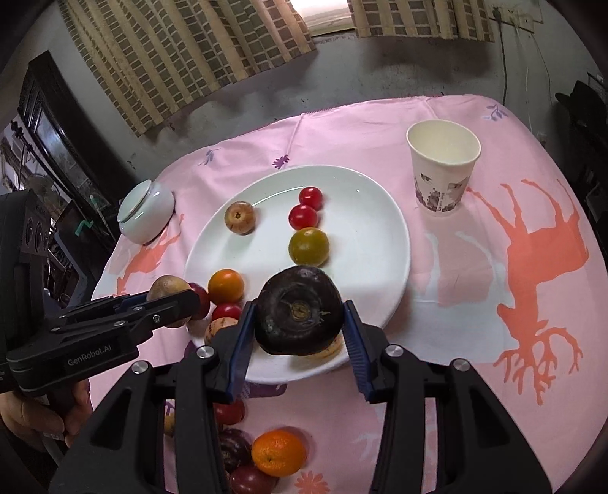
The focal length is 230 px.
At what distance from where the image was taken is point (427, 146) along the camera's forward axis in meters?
0.20

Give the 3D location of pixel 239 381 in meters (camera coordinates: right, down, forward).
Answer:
(-0.023, 0.049, 0.075)

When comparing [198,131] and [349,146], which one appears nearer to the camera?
[349,146]

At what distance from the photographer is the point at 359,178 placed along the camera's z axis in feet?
0.82

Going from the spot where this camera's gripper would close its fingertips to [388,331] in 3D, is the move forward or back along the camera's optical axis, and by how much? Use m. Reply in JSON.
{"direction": "forward", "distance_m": 0.052}

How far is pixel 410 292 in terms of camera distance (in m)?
0.19

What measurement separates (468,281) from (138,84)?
3.830 feet

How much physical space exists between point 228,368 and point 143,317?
0.245ft

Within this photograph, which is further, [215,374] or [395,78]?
[395,78]

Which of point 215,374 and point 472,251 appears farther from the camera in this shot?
point 472,251

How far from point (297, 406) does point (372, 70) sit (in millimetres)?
954

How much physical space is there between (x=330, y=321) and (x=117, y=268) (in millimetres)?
526

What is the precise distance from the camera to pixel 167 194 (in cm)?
41.4

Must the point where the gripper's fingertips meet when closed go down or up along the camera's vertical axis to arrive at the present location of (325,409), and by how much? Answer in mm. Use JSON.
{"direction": "down", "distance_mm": 101}

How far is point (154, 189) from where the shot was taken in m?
0.39

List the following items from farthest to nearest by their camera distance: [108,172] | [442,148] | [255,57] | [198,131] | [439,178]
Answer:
1. [108,172]
2. [198,131]
3. [255,57]
4. [442,148]
5. [439,178]

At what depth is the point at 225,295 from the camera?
227mm

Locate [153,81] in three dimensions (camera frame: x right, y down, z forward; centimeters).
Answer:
(-61.2, -69.2, 63.1)

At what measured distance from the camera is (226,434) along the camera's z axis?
6.31 inches

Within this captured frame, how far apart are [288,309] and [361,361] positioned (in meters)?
0.04

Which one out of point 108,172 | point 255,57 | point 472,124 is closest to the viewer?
point 472,124

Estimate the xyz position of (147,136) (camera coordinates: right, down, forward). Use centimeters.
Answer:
(-83.1, -60.1, 94.9)

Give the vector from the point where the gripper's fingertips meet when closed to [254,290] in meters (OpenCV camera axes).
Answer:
(-0.053, 0.010, 0.123)

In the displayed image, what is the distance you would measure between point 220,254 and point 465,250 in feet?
0.95

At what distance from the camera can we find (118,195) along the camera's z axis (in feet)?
3.61

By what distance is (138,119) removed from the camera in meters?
0.78

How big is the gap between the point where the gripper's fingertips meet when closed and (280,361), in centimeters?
9.3
